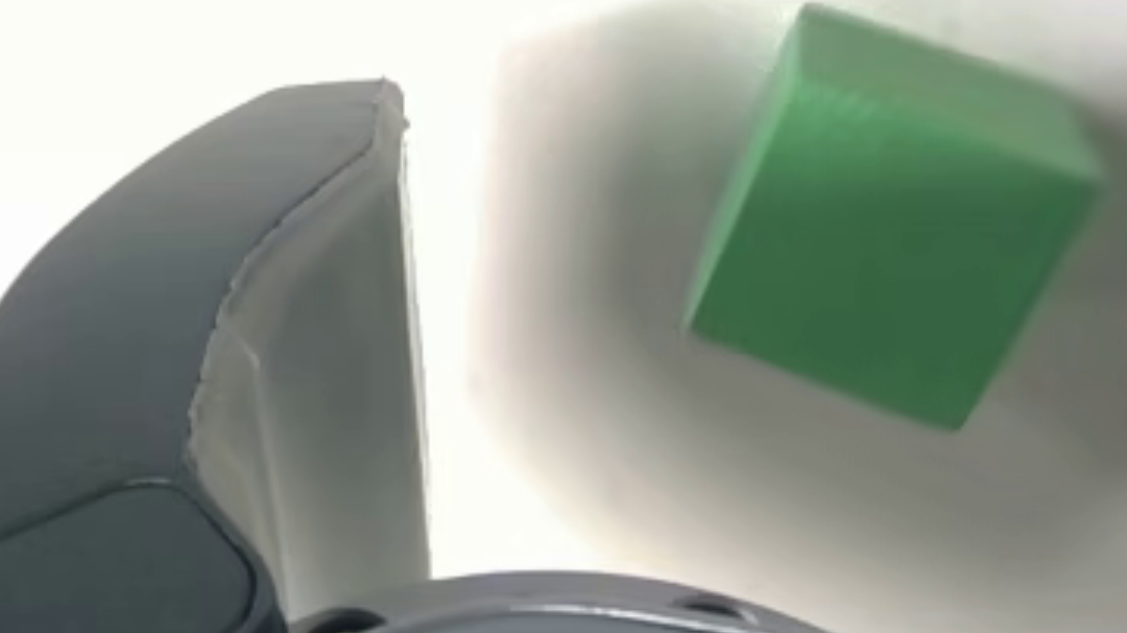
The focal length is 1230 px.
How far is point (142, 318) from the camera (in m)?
0.09
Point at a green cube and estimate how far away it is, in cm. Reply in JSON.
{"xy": [915, 186], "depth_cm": 15.4}
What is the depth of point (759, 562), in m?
0.23
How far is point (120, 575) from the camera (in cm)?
6.9
